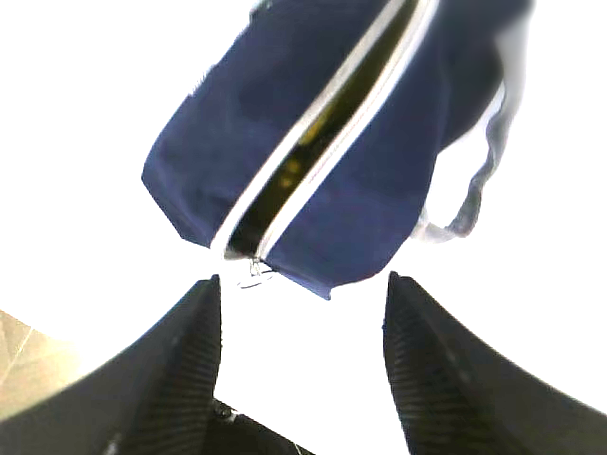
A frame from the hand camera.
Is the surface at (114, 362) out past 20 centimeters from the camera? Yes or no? no
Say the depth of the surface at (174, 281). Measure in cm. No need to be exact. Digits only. 43
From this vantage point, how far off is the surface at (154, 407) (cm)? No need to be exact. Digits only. 7
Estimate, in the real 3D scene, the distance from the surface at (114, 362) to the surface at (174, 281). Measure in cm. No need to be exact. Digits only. 36
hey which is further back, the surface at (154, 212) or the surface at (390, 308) surface at (154, 212)
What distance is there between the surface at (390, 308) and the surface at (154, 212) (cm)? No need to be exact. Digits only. 37
